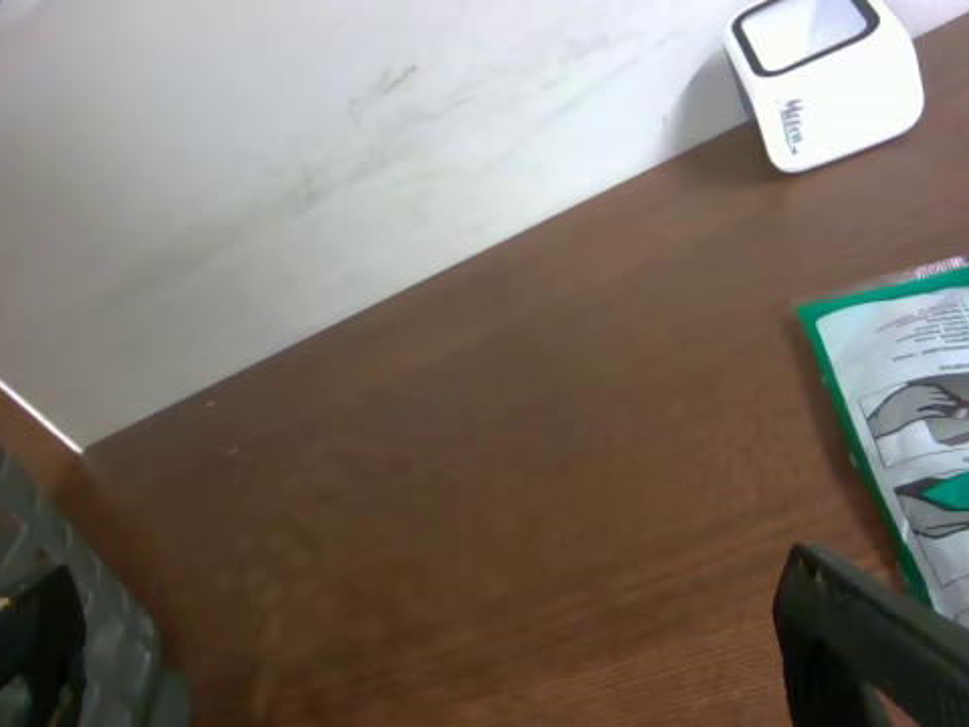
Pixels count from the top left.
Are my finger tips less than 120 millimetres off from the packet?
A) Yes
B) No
B)
